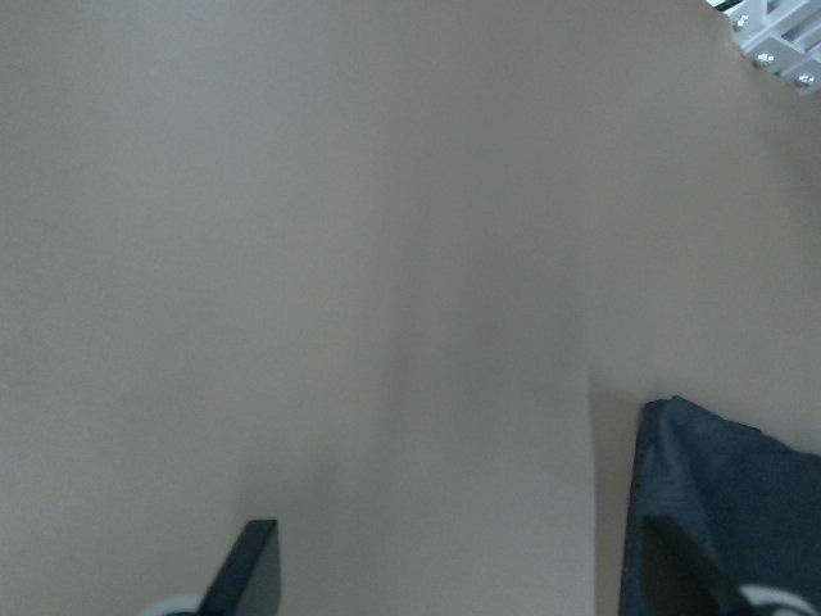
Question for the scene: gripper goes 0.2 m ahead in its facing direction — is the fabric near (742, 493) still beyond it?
Nope.

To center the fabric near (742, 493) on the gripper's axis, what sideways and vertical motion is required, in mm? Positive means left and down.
(-135, 36)

